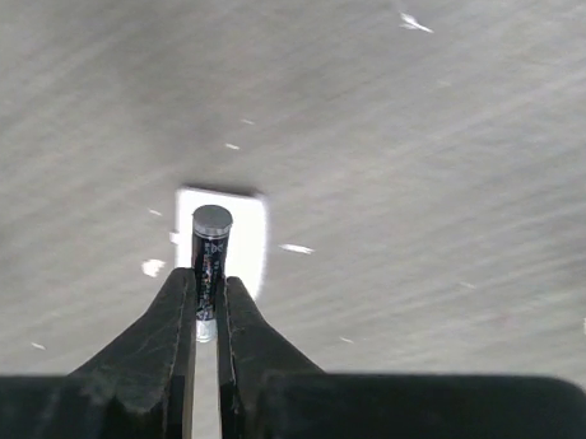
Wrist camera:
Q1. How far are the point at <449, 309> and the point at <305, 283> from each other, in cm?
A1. 6.1

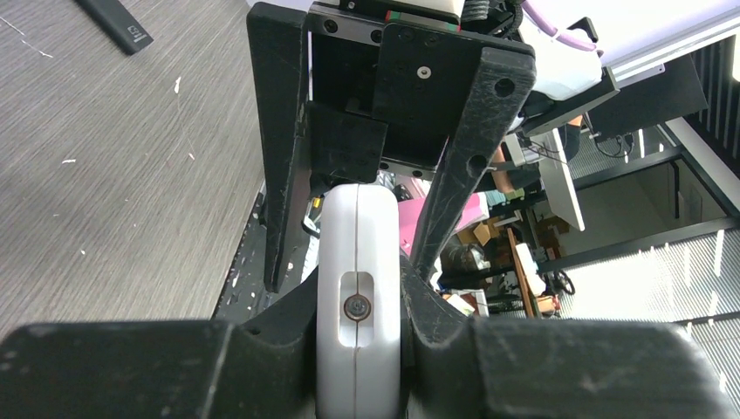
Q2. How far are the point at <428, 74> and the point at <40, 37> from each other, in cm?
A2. 35.5

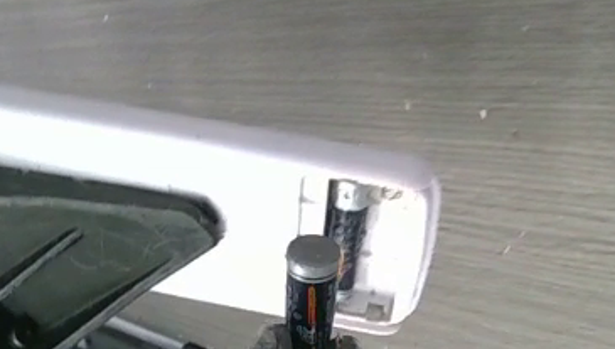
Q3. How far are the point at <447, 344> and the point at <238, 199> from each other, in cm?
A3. 18.1

